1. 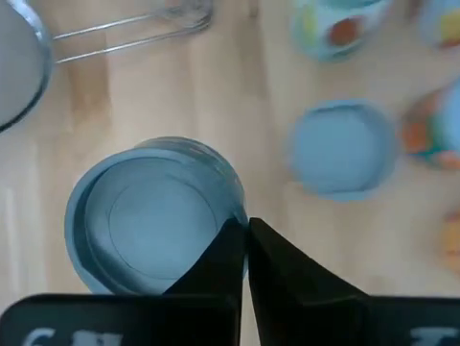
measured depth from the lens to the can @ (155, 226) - 12 cm.
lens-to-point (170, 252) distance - 12 cm.
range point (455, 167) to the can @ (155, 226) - 21 cm.
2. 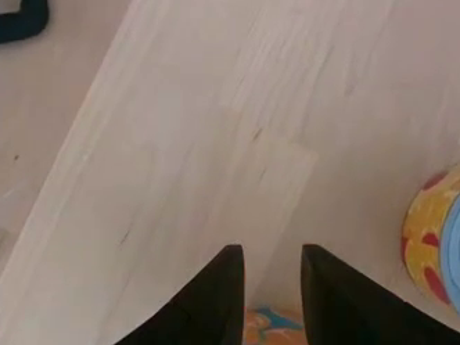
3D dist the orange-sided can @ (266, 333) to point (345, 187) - 7 cm.
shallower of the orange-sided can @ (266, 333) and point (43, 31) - The orange-sided can @ (266, 333).
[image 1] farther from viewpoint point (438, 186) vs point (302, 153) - Point (438, 186).
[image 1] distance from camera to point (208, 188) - 11 cm.
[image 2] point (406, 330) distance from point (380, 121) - 13 cm.
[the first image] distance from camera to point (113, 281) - 12 cm.
